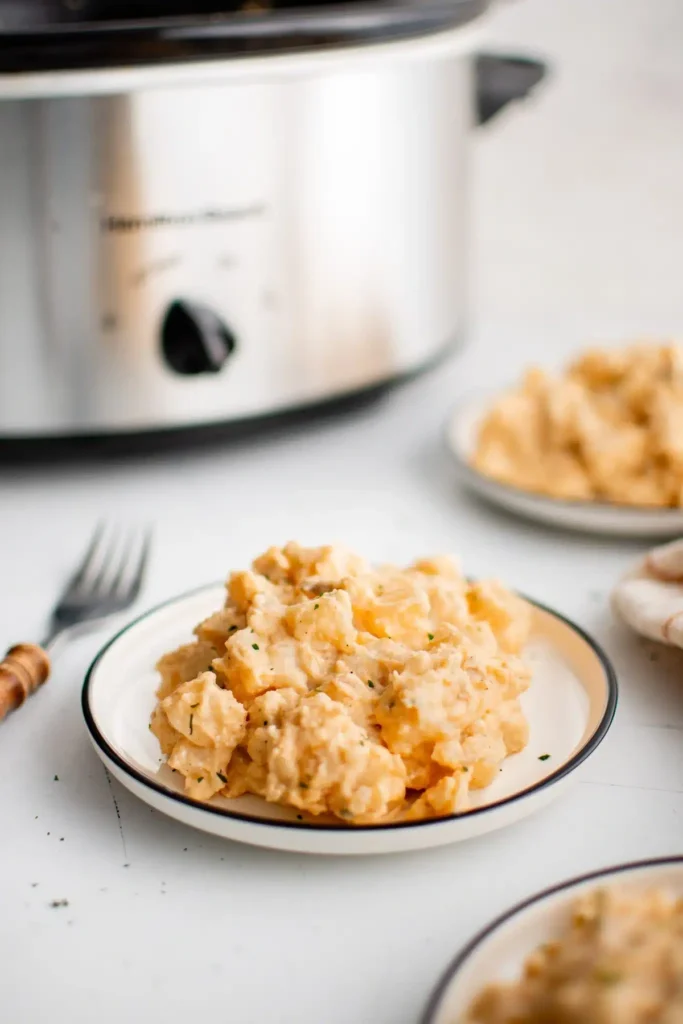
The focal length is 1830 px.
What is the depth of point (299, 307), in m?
0.884
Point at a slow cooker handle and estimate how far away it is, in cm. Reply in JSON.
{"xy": [504, 81], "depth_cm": 97.9}
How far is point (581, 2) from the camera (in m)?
1.131
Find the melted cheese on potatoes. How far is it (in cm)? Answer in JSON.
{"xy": [347, 687], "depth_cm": 60.9}
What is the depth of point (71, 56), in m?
0.786
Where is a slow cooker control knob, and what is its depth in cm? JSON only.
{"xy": [195, 339], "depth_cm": 84.4}
